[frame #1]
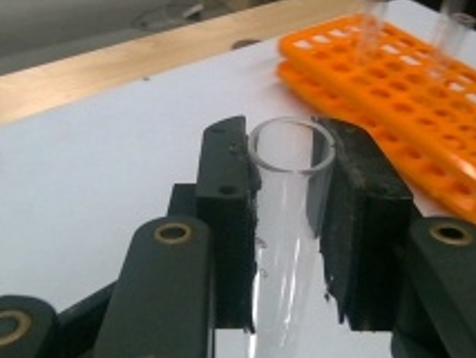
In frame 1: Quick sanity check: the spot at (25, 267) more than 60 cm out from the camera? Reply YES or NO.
NO
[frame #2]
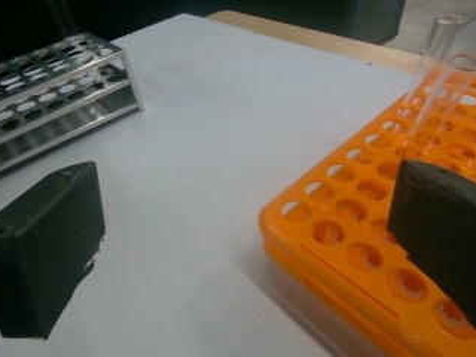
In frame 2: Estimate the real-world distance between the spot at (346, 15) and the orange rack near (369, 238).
Close to 155.0 cm.
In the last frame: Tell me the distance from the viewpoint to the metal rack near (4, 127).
30.8 cm from the camera.
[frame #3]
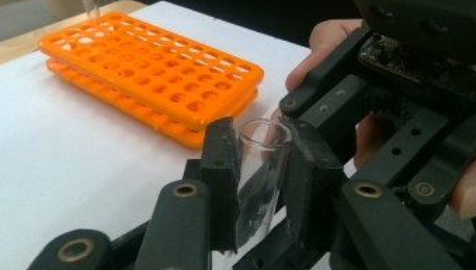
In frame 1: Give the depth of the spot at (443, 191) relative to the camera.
About 34.5 cm from the camera.
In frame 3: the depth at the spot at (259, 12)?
About 113.1 cm from the camera.
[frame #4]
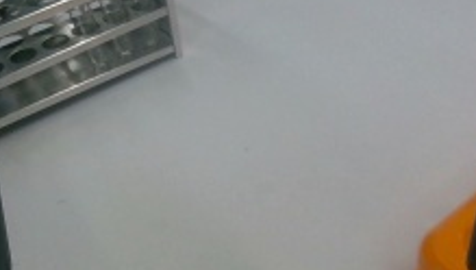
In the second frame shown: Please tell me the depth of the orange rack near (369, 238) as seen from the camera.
Maybe 17.6 cm.
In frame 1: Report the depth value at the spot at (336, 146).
I'd say 9.5 cm.
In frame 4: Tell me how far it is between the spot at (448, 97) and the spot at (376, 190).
Just about 9.7 cm.
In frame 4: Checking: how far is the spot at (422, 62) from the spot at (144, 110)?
Looks like 19.5 cm.
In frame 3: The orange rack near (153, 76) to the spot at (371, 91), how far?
Estimated: 23.2 cm.
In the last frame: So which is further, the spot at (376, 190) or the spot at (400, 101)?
The farther one is the spot at (400, 101).
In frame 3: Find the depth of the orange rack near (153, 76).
The camera is 31.0 cm from the orange rack near (153, 76).
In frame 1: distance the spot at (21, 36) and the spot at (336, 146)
Looks like 185.9 cm.
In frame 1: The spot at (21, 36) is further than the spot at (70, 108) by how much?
About 129.3 cm.
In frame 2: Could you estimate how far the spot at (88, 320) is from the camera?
It's about 20.1 cm away.
